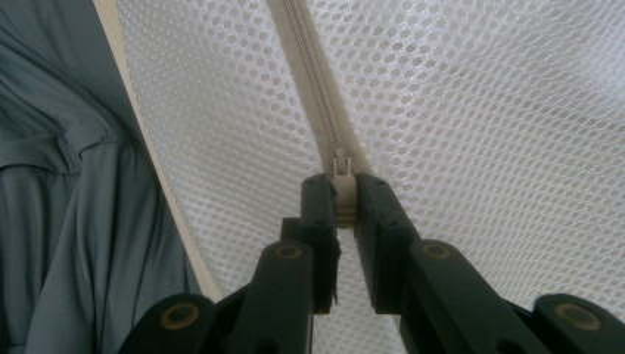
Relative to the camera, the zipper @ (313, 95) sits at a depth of 101 mm.
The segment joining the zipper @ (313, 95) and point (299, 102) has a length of 5 mm.
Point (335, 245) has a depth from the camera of 77 mm.
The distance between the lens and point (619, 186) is 142 mm.
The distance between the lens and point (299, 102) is 101 mm.
